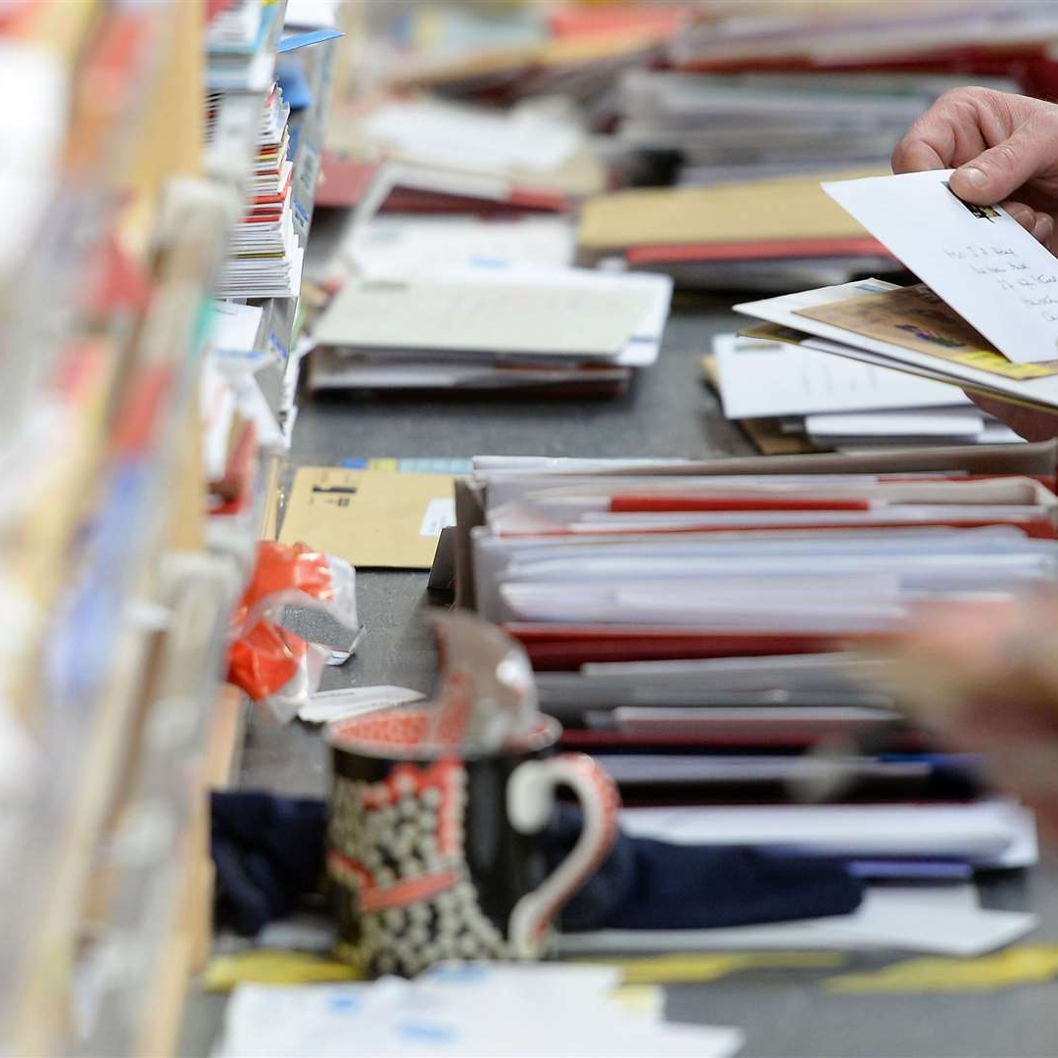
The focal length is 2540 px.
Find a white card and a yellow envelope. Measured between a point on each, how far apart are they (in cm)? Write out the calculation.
White card: pixel (976, 262), depth: about 126.6 cm
Yellow envelope: pixel (716, 215), depth: about 185.0 cm
Gap in the image plane: about 15.2 cm
Depth gap = 185.0 - 126.6 = 58.4 cm
Total distance = sqrt(gap in the image plane^2 + depth gap^2) = sqrt(15.2^2 + 58.4^2) = 60.3 cm
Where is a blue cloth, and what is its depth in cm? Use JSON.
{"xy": [611, 896], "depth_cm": 96.1}
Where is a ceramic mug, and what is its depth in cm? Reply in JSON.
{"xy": [453, 841], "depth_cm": 92.7}
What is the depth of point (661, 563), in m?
1.030
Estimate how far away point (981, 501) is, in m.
1.073
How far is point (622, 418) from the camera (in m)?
1.520
